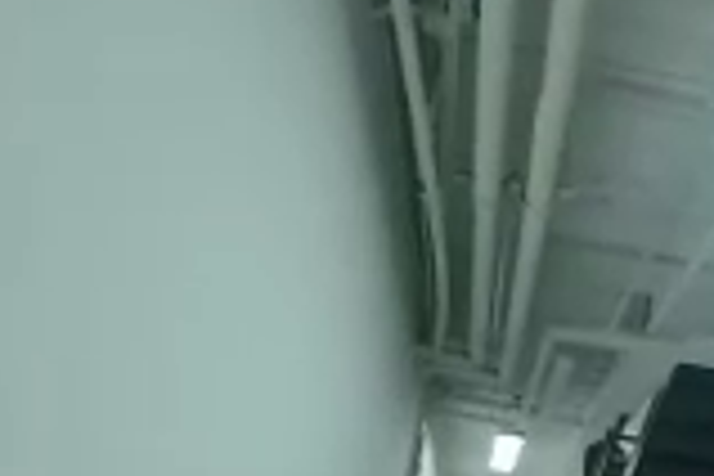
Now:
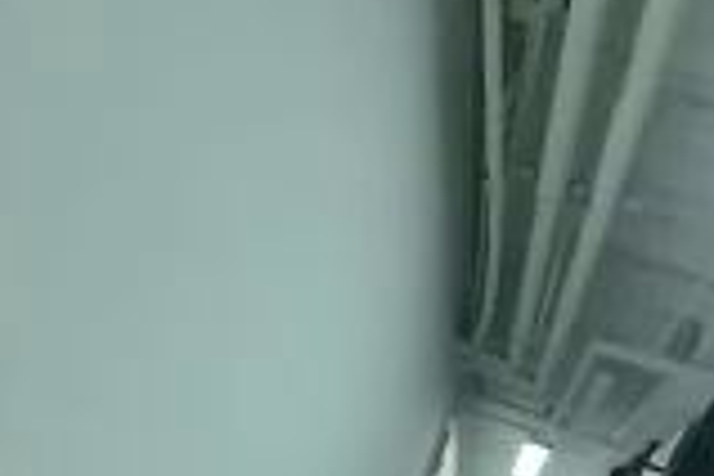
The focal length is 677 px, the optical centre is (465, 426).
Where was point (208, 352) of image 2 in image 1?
[186, 407]
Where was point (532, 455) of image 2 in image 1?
[507, 445]
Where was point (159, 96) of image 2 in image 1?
[107, 180]
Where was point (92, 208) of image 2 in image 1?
[62, 298]
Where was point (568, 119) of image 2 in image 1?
[493, 122]
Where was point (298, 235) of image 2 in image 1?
[252, 279]
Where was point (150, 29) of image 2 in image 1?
[89, 120]
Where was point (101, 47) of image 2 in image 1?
[47, 147]
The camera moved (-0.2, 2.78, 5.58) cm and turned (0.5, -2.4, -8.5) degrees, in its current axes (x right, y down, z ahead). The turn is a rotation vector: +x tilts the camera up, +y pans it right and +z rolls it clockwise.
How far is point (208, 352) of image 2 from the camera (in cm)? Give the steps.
Same point in image 1: (186, 407)
Lens distortion: too large to triangulate
Estimated depth ≈ 94.3 cm
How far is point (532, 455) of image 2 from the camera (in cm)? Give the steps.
Same point in image 1: (507, 445)
Lens distortion: small
Corrected for the turn = (507, 445) rotated by (-0.5, 2.4, 8.5) degrees = (532, 459)
Disparity in y = 459 − 455 = 4 px, too small to triangulate
Estimated depth ≈ 447.6 cm
